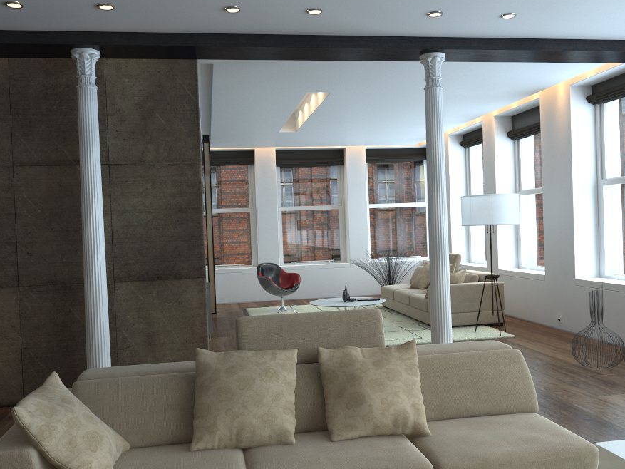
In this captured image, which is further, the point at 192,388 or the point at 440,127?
the point at 440,127

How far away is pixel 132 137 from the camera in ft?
17.8

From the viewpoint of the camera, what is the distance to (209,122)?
962cm

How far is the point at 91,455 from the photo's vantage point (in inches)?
100

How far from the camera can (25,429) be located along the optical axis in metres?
2.43

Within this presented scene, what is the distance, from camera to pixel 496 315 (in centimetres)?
840

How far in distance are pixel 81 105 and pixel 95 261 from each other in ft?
4.14

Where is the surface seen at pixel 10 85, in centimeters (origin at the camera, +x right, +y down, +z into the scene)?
(-251, -124, 527)

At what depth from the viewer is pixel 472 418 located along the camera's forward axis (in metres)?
3.24

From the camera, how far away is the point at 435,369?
332cm

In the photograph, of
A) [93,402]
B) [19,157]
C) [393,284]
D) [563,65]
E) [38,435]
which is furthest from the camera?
[393,284]

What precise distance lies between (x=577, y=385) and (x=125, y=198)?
13.5 feet

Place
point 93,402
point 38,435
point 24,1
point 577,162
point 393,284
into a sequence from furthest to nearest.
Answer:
point 393,284
point 577,162
point 24,1
point 93,402
point 38,435

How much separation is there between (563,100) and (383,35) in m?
3.44

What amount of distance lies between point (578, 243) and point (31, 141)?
6.08 meters

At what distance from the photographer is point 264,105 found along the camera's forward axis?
8.10 metres

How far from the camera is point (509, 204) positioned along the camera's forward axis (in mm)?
7499

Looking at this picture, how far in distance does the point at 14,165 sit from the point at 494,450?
14.4ft

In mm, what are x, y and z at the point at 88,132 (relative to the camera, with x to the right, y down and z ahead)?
(-1796, -820, 5092)

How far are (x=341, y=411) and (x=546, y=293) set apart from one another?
600 centimetres

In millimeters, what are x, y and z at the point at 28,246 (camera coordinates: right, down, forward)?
(-2376, 105, 5295)

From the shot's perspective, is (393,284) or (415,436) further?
(393,284)
